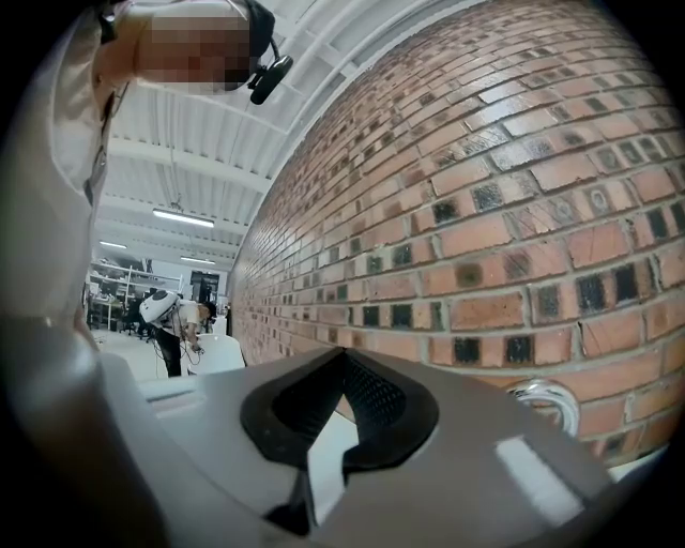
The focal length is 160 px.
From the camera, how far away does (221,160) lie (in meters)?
1.594

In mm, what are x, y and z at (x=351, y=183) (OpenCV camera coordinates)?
(26, -284, 484)

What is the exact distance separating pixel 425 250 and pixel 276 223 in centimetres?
107.1

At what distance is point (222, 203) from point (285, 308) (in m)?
3.035

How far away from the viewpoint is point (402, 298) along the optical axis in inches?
11.91

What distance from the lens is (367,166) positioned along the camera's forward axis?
0.436 metres

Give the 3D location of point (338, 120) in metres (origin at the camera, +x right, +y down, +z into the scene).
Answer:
(-0.025, -0.784, 0.658)

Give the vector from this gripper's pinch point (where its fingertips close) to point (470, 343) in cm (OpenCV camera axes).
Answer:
(20.1, 5.7, 9.2)

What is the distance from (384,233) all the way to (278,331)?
71.3 centimetres

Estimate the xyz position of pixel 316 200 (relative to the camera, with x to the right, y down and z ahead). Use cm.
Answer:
(-11.6, -30.3, 65.4)

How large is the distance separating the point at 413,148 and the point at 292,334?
2.487 ft

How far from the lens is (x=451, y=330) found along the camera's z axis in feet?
0.740

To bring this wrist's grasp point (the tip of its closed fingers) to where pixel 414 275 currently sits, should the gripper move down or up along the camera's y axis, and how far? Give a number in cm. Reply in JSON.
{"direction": "up", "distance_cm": 4.5}

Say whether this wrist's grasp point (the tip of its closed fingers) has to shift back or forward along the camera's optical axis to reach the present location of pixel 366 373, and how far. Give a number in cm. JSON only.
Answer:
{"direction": "back", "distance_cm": 2.6}

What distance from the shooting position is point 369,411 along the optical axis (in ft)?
0.247

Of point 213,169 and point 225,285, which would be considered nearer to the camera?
point 213,169

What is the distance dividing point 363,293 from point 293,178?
100.5 cm

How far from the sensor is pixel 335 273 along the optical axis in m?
0.477

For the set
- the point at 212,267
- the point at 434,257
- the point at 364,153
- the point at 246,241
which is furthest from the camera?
the point at 212,267

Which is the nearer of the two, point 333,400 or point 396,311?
point 333,400

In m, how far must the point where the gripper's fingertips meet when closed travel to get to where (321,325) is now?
0.409

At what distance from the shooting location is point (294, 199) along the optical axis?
873mm

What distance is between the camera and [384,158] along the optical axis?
38.7cm

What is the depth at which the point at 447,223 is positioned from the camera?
25.2 cm

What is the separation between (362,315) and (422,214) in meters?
0.257

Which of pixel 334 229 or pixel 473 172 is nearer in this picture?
pixel 473 172

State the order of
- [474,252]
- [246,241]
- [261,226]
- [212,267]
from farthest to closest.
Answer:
1. [212,267]
2. [246,241]
3. [261,226]
4. [474,252]
